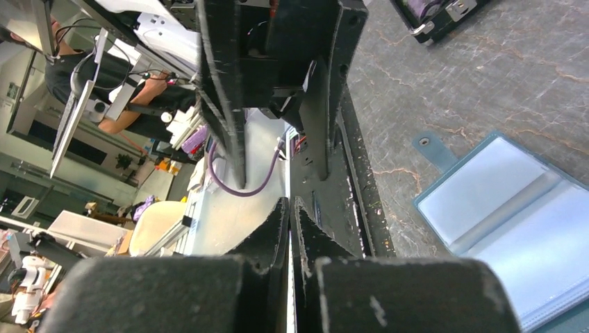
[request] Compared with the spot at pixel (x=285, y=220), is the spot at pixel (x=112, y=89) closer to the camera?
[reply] no
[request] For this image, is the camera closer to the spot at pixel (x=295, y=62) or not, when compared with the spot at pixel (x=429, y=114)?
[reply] yes
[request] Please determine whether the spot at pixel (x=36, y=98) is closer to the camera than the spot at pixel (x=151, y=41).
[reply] no
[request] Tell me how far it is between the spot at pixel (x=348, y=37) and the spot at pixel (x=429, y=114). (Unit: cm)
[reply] 19.9 cm
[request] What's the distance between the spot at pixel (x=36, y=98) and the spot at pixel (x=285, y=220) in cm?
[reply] 650.9 cm
